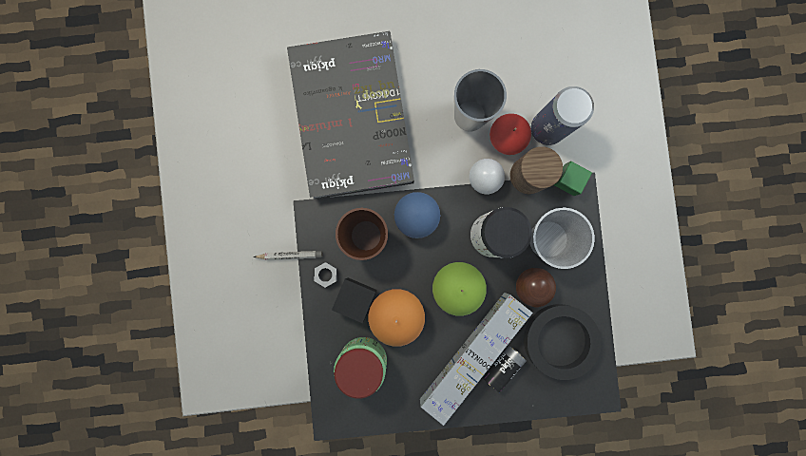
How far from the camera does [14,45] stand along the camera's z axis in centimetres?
165.2

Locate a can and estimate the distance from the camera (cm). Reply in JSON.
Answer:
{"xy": [501, 233], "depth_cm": 72.5}

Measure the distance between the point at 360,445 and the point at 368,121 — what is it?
110.3 cm

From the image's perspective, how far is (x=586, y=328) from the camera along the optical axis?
2.681 feet

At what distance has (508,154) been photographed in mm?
824

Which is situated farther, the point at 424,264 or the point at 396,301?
the point at 424,264

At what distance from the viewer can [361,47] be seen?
82.6cm

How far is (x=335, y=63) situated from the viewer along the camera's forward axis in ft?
2.707

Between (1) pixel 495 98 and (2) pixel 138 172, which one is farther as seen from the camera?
(2) pixel 138 172

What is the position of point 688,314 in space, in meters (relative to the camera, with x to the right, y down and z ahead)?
(0.427, 0.130, 0.843)

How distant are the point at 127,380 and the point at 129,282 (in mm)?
279

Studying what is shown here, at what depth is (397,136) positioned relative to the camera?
0.821m

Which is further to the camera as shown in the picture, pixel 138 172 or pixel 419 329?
pixel 138 172

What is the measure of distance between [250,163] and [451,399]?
455mm

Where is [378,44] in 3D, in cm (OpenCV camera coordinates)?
(-3.6, -26.9, 82.6)

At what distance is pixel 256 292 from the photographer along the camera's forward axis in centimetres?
84.4

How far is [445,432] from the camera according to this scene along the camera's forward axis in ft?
5.269

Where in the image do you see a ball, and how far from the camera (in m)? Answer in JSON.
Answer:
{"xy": [535, 287], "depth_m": 0.788}

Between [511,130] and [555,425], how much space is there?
43.52 inches
